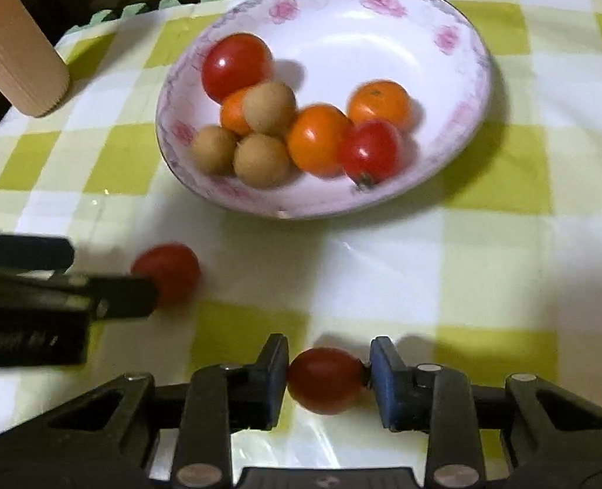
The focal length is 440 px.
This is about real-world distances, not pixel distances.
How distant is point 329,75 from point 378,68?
0.030m

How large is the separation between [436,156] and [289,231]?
0.266 ft

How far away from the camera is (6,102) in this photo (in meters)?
0.348

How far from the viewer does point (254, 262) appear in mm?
216

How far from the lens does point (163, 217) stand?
241 mm

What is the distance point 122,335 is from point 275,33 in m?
0.210

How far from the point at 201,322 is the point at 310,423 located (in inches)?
2.85

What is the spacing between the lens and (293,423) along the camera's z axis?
178 mm

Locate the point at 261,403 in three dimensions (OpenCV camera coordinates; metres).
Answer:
(-0.009, 0.036, 0.095)

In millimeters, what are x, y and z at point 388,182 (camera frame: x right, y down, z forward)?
(37, -26, 183)

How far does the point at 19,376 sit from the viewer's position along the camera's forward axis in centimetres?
21.6

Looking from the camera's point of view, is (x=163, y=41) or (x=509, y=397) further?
(x=163, y=41)

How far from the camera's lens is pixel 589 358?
0.154m

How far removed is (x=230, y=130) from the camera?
0.211 m

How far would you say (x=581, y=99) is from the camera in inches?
8.01

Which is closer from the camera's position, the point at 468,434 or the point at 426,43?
the point at 468,434

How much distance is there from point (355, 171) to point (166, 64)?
0.664 ft

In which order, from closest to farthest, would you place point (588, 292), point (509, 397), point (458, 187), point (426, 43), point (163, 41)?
point (509, 397)
point (588, 292)
point (458, 187)
point (426, 43)
point (163, 41)

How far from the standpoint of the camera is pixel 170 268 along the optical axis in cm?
20.0

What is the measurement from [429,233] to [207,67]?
0.151 m

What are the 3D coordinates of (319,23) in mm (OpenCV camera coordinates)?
(10, -146, 263)

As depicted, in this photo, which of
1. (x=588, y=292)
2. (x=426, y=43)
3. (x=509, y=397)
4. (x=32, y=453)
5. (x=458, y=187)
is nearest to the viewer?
(x=32, y=453)
